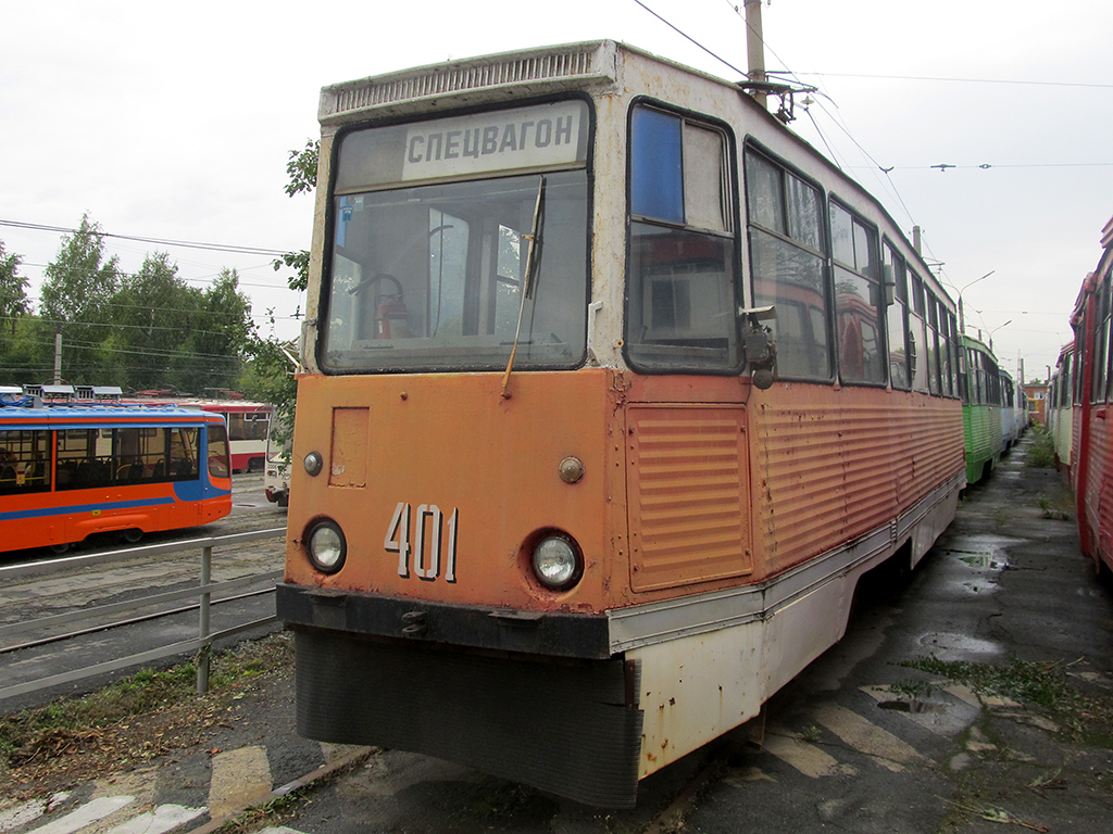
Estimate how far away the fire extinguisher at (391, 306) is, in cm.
361.7
